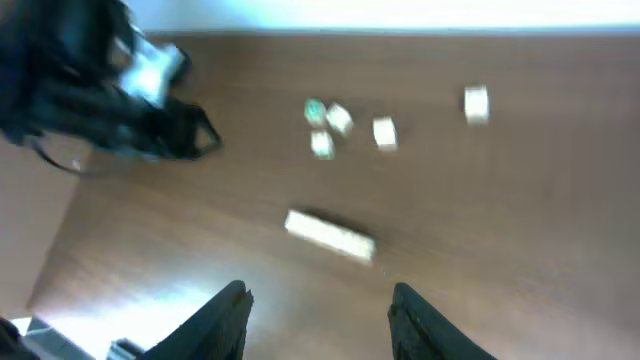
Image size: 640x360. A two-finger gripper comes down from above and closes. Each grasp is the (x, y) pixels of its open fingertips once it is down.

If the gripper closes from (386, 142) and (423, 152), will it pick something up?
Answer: No

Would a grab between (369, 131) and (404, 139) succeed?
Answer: Yes

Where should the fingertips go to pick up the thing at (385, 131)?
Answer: [[371, 137], [402, 132]]

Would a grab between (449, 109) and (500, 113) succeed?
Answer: Yes

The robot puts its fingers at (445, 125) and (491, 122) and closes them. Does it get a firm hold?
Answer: No

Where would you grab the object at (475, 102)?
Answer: [[458, 108], [492, 105]]

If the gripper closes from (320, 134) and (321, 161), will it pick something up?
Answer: Yes

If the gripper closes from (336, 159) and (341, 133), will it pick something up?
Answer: No

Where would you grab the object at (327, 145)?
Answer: [[316, 131], [330, 165]]

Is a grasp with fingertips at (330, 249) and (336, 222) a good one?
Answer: Yes

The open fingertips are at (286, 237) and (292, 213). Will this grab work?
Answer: No

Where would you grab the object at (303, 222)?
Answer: [[326, 249], [336, 221]]

